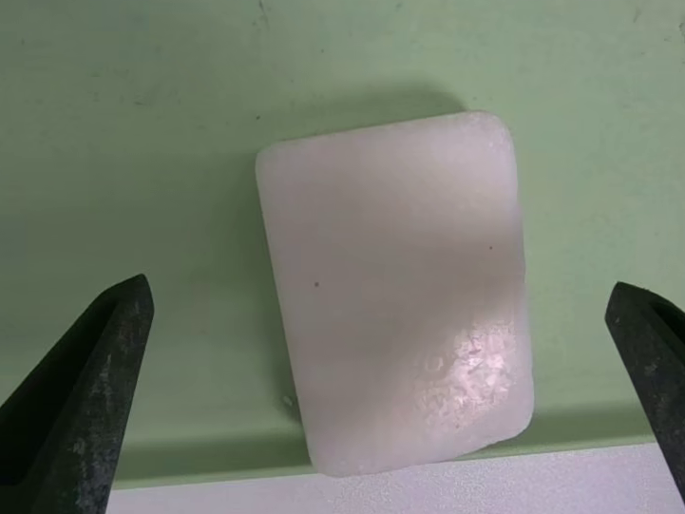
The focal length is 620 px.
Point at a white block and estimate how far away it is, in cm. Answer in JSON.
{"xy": [389, 199], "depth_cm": 13.8}
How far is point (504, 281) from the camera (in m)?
0.146
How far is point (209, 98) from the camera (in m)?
0.154
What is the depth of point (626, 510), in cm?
20.1
